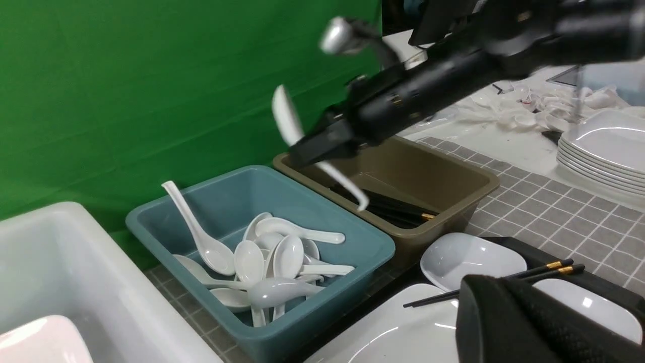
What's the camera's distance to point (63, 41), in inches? 19.5
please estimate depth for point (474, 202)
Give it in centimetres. 63.0
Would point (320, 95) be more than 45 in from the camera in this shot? No
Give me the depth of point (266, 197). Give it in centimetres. 72.5
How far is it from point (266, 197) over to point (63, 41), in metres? 0.346
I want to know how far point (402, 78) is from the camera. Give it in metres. 0.415
